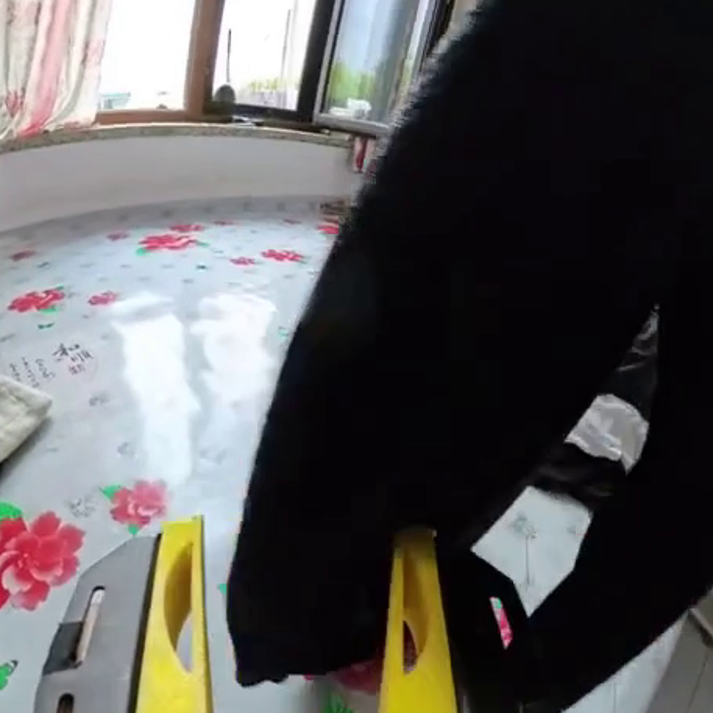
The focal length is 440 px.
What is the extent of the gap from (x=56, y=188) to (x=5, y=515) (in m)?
1.523

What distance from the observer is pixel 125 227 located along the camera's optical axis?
1.586 metres

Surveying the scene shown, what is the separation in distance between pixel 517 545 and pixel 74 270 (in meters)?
1.334

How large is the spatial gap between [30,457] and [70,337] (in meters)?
0.388

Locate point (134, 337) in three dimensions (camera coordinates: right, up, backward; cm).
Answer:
(-45.4, 6.3, -86.4)

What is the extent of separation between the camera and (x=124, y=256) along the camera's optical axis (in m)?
1.305

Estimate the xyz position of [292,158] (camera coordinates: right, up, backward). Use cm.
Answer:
(-27.8, 97.7, -210.4)

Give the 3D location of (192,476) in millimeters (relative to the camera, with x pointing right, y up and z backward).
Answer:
(-223, -154, -554)

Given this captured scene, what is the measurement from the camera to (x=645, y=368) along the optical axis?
738mm

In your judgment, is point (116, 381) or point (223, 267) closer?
point (116, 381)

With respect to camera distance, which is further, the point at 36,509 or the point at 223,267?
the point at 223,267

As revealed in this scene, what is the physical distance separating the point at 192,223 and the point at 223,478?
1.426m

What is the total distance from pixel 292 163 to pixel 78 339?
62.48 inches

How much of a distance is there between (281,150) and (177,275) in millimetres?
1125

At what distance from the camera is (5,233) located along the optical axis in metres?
1.386

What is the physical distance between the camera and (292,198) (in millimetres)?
2221

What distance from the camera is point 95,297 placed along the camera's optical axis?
1023 millimetres

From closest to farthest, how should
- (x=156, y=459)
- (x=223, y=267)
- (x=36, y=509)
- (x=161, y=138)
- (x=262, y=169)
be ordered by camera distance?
(x=36, y=509) → (x=156, y=459) → (x=223, y=267) → (x=161, y=138) → (x=262, y=169)

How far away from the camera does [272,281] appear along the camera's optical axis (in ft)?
4.172

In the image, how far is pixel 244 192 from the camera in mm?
2049

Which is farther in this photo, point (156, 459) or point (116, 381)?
point (116, 381)

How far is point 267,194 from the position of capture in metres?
2.126

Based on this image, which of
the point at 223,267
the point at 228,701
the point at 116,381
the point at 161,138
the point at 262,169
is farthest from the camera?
the point at 262,169
